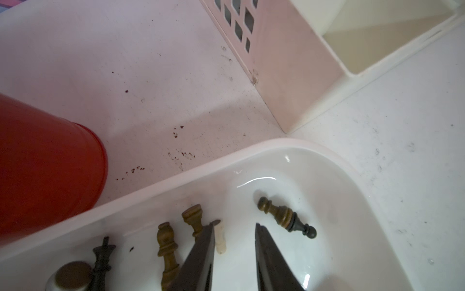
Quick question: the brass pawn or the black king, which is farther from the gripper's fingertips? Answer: The black king
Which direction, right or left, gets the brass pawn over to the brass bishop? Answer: Left
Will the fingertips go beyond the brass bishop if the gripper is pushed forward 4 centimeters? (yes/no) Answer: Yes
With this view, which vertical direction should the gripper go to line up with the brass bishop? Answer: Down
